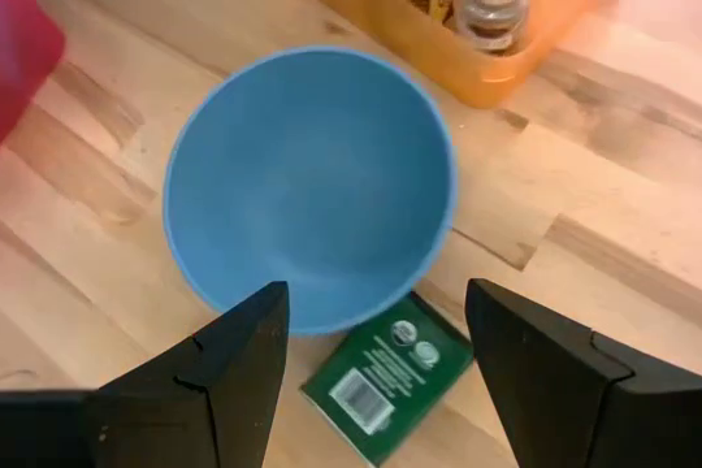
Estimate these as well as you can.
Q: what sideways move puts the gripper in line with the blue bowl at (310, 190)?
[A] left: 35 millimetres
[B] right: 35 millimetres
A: [A] left: 35 millimetres
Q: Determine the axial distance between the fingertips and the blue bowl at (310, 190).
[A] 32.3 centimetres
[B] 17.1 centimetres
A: [B] 17.1 centimetres
